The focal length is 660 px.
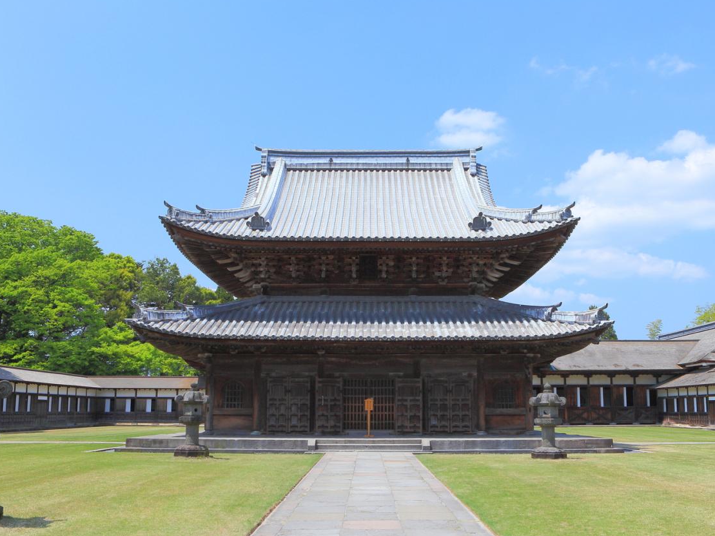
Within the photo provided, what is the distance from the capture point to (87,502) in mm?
11181

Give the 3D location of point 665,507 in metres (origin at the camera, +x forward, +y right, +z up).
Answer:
(10.66, 5.03, -3.93)

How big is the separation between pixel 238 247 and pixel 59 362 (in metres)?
32.9

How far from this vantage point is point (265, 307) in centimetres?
2675

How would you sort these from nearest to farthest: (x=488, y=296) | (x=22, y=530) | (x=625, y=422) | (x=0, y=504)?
1. (x=22, y=530)
2. (x=0, y=504)
3. (x=488, y=296)
4. (x=625, y=422)

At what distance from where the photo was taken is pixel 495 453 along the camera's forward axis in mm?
21857

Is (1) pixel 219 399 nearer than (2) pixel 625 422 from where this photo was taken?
Yes

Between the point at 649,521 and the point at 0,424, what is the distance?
130 ft

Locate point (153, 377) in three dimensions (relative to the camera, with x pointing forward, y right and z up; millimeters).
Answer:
(53033, -16514, -8927)

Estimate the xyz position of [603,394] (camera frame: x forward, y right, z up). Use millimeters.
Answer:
(50051, 18798, -9706)

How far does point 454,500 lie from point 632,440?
2114 centimetres

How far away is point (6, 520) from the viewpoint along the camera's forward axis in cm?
937

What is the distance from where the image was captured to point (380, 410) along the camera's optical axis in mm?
25849

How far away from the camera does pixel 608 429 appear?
4238cm

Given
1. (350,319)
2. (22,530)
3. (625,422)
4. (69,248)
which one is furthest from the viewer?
(69,248)

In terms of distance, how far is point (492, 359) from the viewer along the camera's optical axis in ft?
84.5

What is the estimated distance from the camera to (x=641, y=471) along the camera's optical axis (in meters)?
16.2

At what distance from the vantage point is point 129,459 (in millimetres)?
19216

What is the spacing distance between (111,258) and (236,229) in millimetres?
46469

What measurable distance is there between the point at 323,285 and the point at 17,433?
22.0m

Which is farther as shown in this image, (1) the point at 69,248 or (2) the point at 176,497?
(1) the point at 69,248

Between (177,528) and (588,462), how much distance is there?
1345cm
